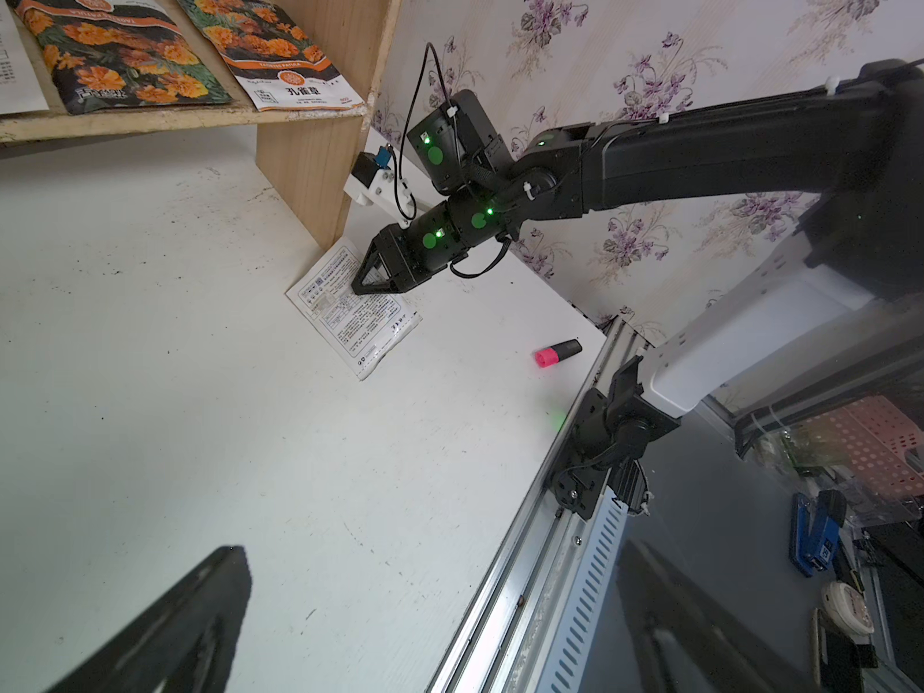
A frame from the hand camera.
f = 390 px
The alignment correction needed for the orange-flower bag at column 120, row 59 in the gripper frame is 23.0 cm left and 13.3 cm up.
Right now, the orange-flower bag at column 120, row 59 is 38.5 cm from the gripper tips.
